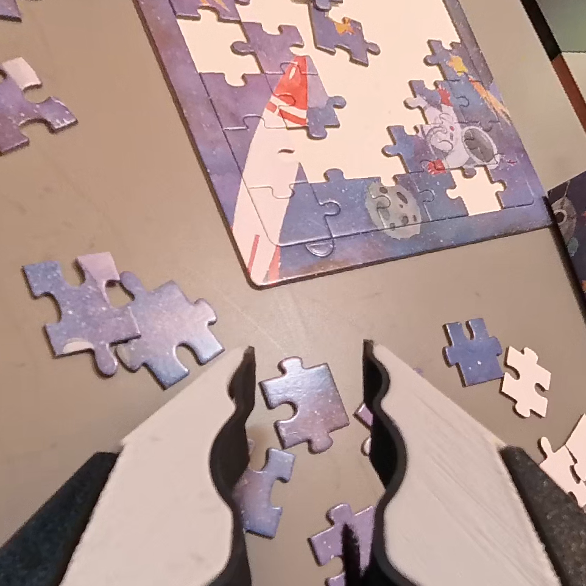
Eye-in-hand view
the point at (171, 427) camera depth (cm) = 9.7
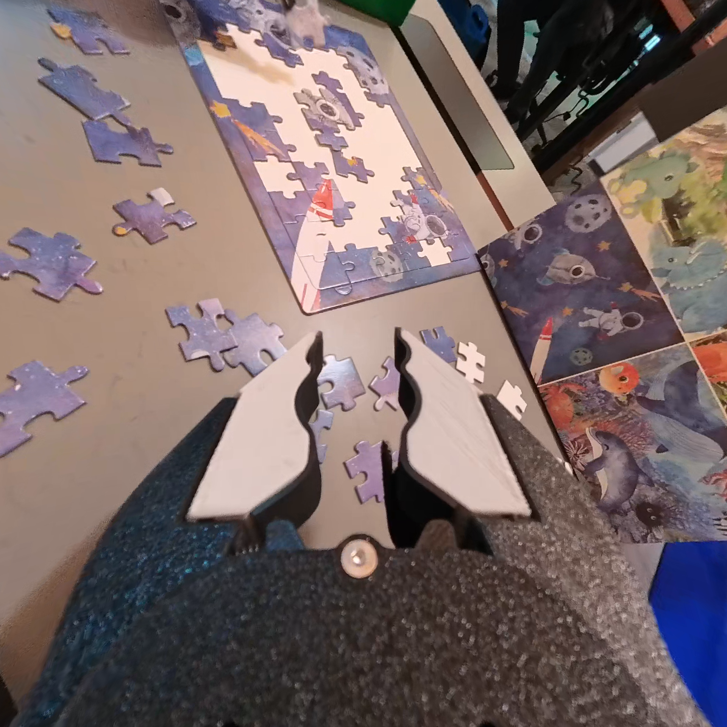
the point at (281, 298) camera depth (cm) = 20.1
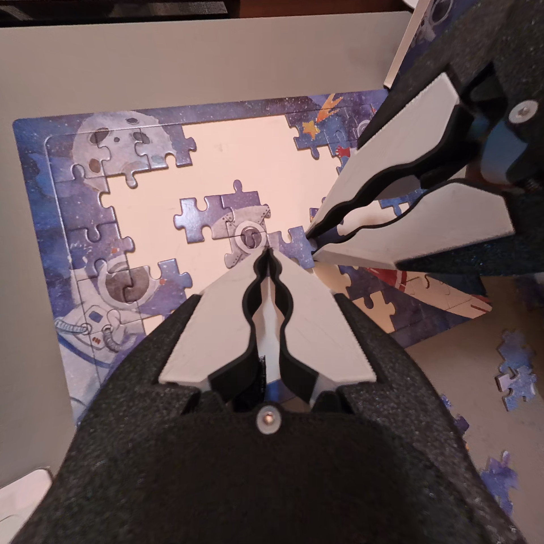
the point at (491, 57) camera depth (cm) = 7.5
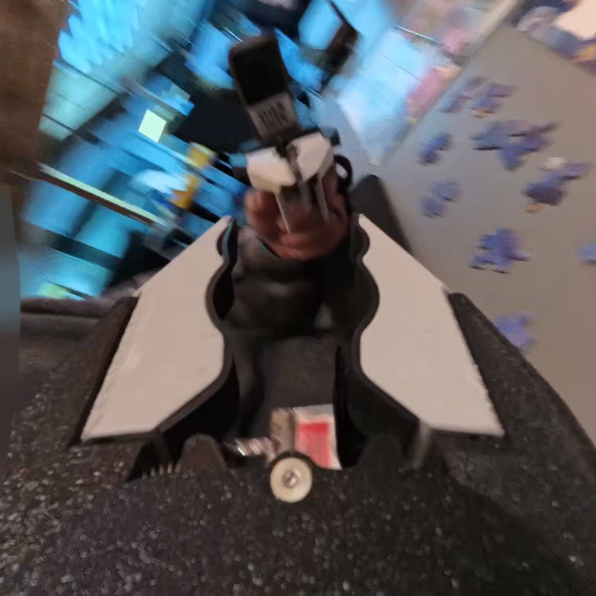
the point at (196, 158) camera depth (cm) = 431.4
